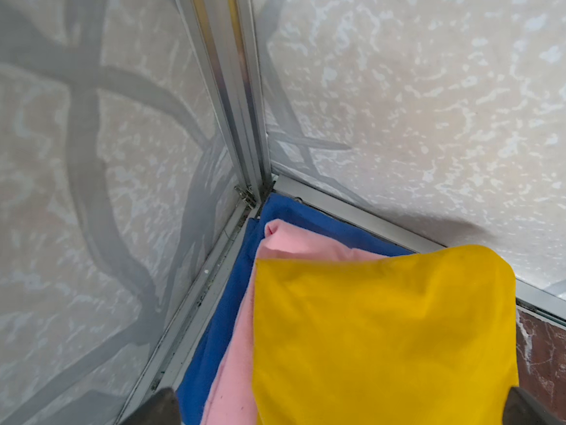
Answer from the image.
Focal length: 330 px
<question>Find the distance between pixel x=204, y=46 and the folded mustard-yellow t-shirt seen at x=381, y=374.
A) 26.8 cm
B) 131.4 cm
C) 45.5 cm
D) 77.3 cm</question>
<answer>A</answer>
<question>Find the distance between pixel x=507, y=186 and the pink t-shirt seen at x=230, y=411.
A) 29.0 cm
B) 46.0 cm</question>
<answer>A</answer>
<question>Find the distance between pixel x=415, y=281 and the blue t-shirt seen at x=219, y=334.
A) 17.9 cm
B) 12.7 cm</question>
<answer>A</answer>
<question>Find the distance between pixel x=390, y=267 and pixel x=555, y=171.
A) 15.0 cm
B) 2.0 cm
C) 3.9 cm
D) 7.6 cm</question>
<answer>A</answer>
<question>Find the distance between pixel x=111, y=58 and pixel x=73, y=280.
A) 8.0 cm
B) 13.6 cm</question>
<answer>B</answer>
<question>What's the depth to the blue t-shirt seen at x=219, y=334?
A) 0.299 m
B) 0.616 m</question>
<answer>A</answer>
